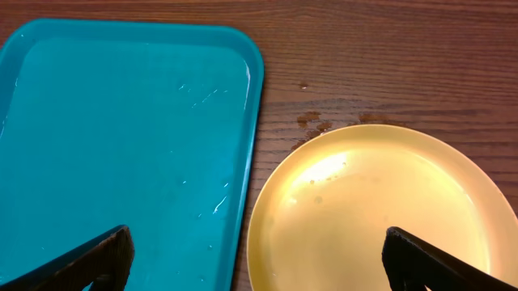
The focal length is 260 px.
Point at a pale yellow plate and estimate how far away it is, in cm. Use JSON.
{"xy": [380, 211], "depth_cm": 20.9}
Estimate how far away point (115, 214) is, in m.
0.251
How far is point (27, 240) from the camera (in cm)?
26.3
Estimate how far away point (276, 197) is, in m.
0.213
